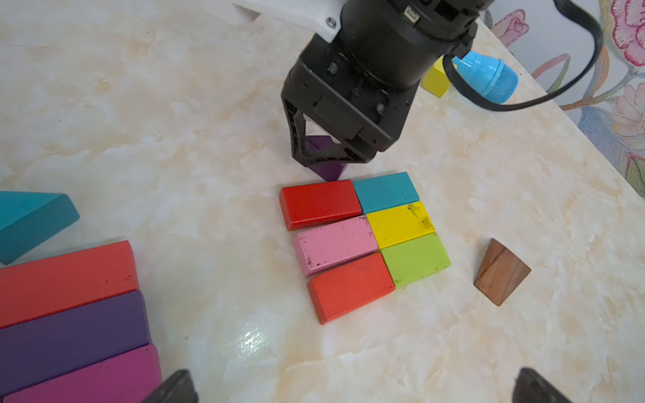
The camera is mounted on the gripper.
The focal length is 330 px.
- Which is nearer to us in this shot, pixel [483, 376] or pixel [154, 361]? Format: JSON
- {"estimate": "pixel [154, 361]"}
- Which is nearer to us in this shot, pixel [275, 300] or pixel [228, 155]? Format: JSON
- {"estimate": "pixel [275, 300]"}
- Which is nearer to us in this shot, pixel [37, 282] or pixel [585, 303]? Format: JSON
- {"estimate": "pixel [37, 282]"}
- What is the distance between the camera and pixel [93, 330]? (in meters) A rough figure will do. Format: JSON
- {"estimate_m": 0.18}
